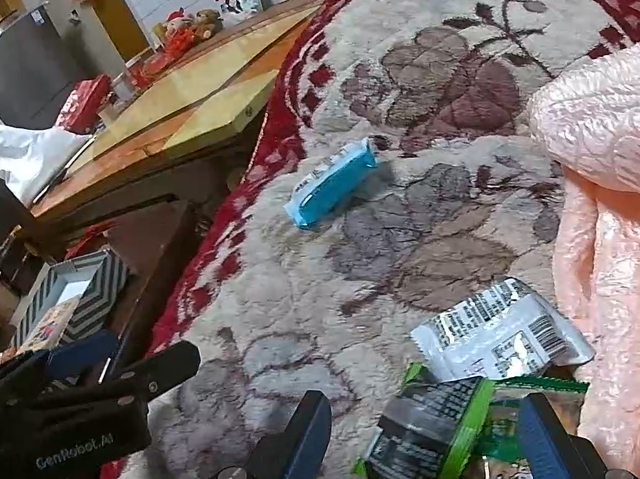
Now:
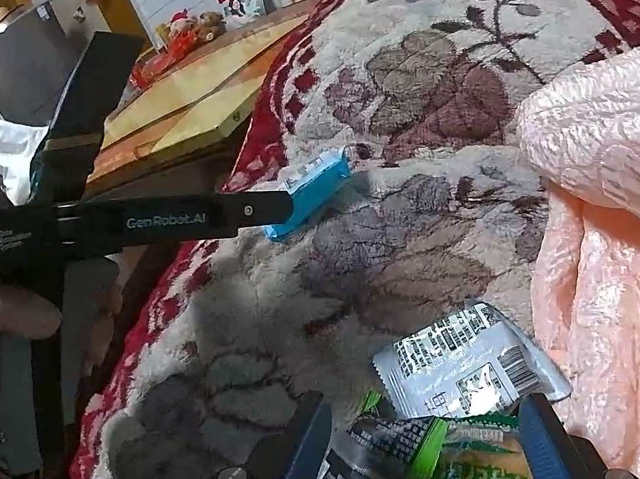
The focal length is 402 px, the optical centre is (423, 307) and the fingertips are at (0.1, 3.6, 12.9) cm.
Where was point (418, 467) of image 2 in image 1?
[467, 424]
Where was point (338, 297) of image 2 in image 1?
[372, 280]
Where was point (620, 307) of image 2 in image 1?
[634, 278]
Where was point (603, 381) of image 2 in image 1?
[624, 342]
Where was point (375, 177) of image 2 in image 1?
[398, 167]
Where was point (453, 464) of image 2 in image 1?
[497, 420]
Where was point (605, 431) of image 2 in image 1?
[629, 384]
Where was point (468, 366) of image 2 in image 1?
[502, 334]
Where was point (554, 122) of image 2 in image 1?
[568, 115]
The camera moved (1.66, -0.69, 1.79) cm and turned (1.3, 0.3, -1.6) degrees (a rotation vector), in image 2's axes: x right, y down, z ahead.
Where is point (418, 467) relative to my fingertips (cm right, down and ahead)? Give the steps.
Match in image 1: (467, 424)
Lens distortion: small
Corrected for the turn = (467, 424) rotated by (-1.3, -0.3, 1.6) degrees = (462, 435)
Parallax in x = 462 − 418 = 44 px
Pixels from centre = 462 − 423 = 39 px
Depth = (focal length × move right − pixels from centre × move ahead) / parallax = (402 × 1.66 − 39 × 1.79) / 44 = (667.32 − 69.81) / 44 = 597.51 / 44 = 13.6 cm
Right of the camera ≈ -0.2 cm
Down from the camera ≈ 5.8 cm
Offset = (right, down, depth) − fingertips = (-0.2, 5.8, 13.6) − (0.1, 3.6, 12.9) = (-0.3, 2.2, 0.7) cm
Between the fingers? no
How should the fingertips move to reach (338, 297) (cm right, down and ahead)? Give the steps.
Match in image 1: (372, 280)
Lens distortion: small
Corrected for the turn = (372, 280) rotated by (-1.3, -0.3, 1.6) degrees = (371, 288)
Parallax in x = 371 − 338 = 33 px
Pixels from centre = 371 − 423 = -52 px
Depth = (focal length × move right − pixels from centre × move ahead) / parallax = (402 × 1.66 − (-52) × 1.79) / 33 = (667.32 − (-93.08)) / 33 = 760.4 / 33 = 23.0 cm
Right of the camera = (x − centre x) × depth / focal length = (338 − 423) × 23.0 / 402 = -4.9 cm
Down from the camera = (y − centre y) × depth / focal length = (297 − 307) × 23.0 / 402 = -0.6 cm
Offset = (right, down, depth) − fingertips = (-4.9, -0.6, 23.0) − (0.1, 3.6, 12.9) = (-5.0, -4.2, 10.1) cm
Between the fingers? no
